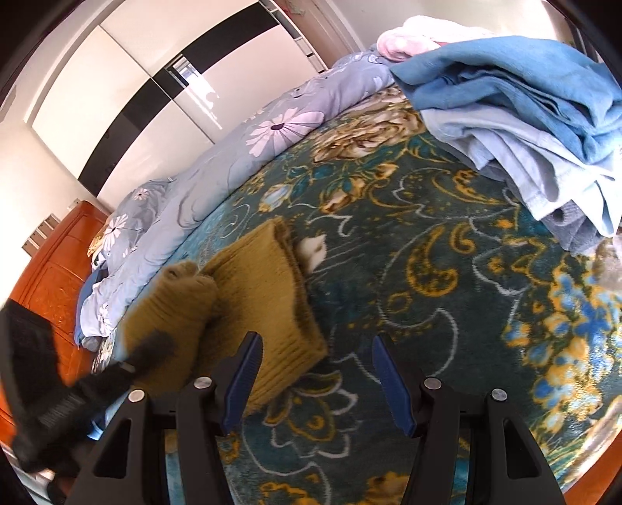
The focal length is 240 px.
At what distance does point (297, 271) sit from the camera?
216 millimetres

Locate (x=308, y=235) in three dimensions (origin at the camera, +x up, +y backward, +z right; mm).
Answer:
(44, -268, -8)

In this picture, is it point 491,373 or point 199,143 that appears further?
point 199,143

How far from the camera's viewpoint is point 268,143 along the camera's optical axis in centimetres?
47.0

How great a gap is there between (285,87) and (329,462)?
198.6 cm

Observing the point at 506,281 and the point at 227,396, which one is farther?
the point at 506,281

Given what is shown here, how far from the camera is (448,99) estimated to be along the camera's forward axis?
122mm

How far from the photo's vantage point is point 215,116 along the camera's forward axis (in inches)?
53.78

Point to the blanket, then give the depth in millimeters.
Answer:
[428,272], 163 millimeters

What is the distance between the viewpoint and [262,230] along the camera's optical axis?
0.261 m

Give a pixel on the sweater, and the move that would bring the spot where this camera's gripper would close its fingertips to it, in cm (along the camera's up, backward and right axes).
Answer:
[268,303], offset (1.2, -7.1, -4.1)

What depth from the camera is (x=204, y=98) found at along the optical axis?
1235 millimetres

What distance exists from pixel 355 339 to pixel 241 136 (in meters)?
0.721

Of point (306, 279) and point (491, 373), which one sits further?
point (306, 279)

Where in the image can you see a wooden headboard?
(51, 272)

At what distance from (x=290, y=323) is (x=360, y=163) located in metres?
0.241

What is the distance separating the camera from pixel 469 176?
18.2 cm

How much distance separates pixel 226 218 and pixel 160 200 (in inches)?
44.70

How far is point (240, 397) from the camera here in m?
0.078

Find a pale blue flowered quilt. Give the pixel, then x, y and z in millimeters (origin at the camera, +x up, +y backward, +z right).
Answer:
(272, 128), at (339, -478, -99)

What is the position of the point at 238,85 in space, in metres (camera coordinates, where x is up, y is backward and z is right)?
(1.363, -1.258, -0.557)
